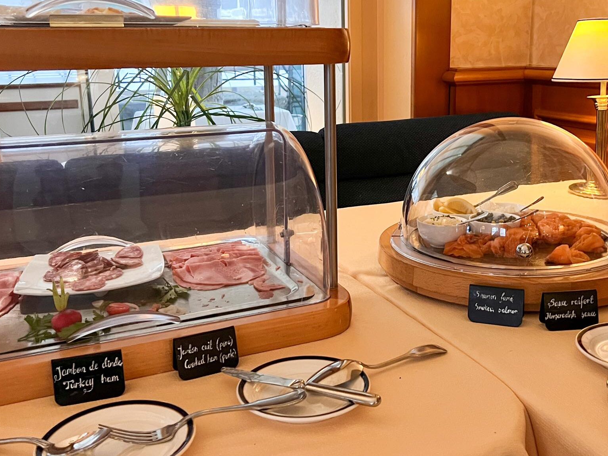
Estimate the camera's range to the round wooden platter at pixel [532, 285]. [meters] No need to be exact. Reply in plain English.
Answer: Approximately 1.4 m.
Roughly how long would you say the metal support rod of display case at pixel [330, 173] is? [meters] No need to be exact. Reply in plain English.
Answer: About 0.3 m.
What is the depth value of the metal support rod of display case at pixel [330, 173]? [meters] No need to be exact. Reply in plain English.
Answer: Around 1.3 m.
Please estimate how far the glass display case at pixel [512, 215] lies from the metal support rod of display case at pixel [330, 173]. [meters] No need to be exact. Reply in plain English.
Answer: It comes to 0.3 m.
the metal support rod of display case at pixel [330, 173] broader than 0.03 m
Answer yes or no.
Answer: no
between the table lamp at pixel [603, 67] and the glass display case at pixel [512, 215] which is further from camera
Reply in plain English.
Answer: The table lamp lies farther out.
